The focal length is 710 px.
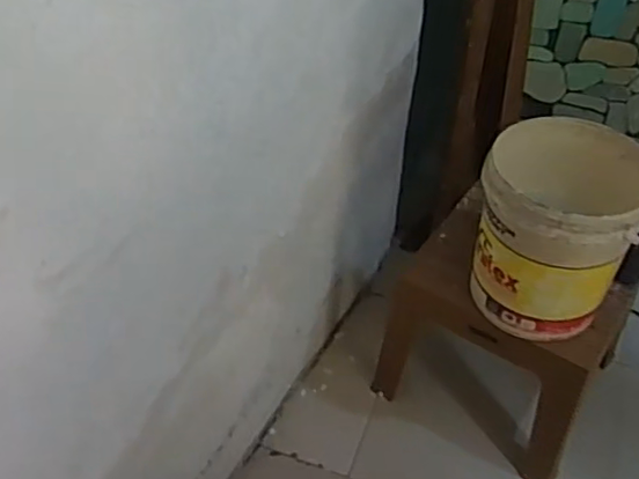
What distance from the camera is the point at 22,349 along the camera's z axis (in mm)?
899

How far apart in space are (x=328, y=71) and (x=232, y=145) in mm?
329

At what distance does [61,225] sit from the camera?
0.883 meters

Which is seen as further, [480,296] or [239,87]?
[480,296]

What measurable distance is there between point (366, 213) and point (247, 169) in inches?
31.61

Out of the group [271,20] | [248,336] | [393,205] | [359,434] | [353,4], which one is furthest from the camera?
[393,205]

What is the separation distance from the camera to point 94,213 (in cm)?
93.1

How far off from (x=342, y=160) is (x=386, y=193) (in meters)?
0.489

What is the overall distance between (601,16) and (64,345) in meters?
2.156

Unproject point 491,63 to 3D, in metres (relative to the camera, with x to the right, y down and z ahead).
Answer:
(0.453, -0.467, 1.876)

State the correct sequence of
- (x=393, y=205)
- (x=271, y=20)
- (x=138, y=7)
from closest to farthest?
(x=138, y=7), (x=271, y=20), (x=393, y=205)

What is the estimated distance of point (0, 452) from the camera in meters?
0.931

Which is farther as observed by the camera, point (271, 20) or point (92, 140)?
point (271, 20)

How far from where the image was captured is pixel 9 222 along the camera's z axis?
79.5cm

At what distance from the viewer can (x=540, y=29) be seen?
2547 mm

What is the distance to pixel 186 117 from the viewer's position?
102.4cm

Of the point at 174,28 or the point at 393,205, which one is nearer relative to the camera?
the point at 174,28

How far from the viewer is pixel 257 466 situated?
1779mm

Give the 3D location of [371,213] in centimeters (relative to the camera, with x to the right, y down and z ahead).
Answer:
(14.9, -7.6, 206.3)

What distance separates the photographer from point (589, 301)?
1446 mm

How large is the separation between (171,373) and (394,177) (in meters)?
1.060

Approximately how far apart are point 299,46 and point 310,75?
0.374ft

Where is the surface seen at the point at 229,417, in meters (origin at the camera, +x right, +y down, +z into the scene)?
(-0.200, 0.396, 1.571)
